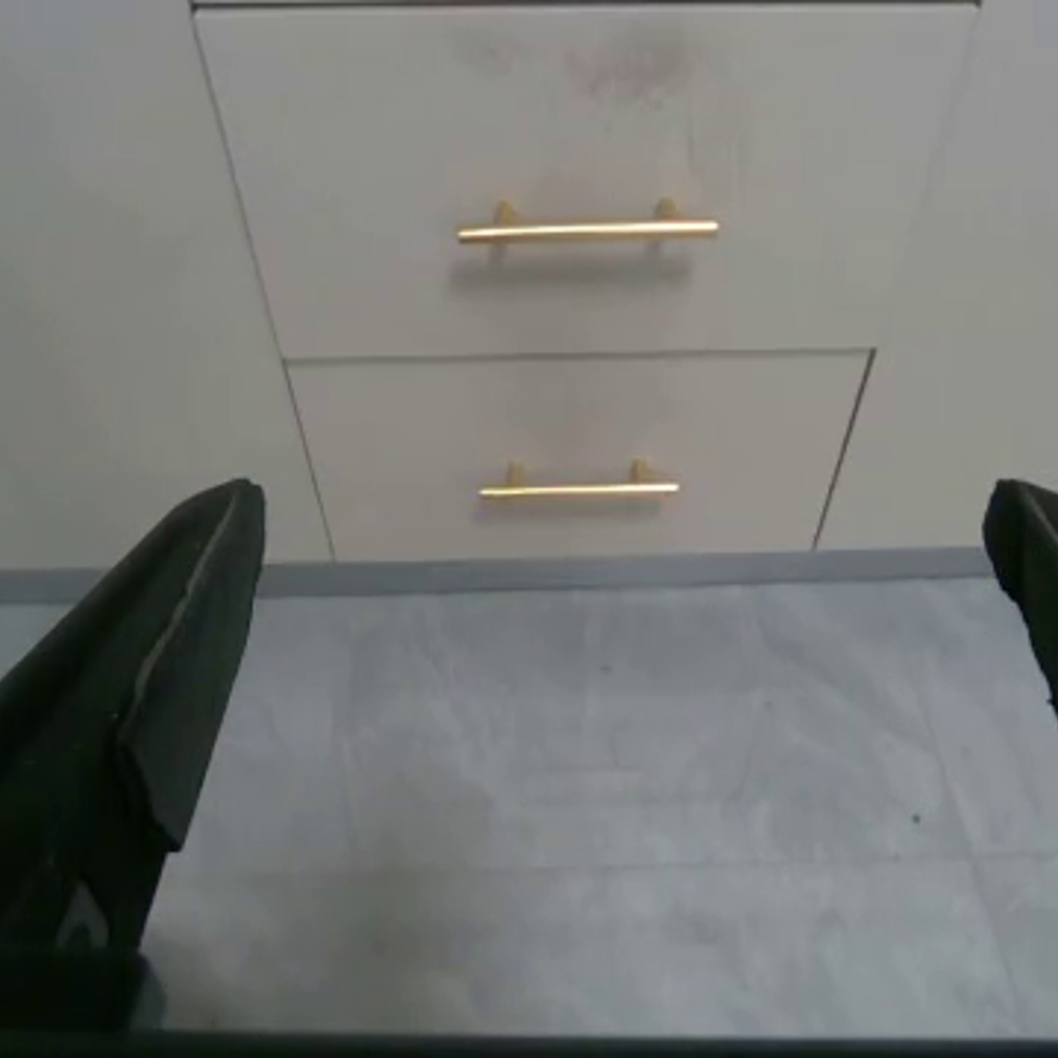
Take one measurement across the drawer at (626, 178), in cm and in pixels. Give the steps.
Actual size ≈ 39.4 cm
Edge pixels: (238, 184), (926, 174)
Apparent size = √((926 - 238)² + (184 - 174)²) = 688 px
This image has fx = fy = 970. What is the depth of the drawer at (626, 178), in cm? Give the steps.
Distance = focal length · actual size / apparent size = 970 · 39.4 / 688 = 55.5 cm
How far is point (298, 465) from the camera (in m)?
0.714
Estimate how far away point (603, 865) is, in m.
0.740
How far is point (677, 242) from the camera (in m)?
0.583
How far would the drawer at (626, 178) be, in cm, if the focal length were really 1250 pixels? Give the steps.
Distance = focal length · actual size / apparent size = 1250 · 39.4 / 688 = 71.6 cm
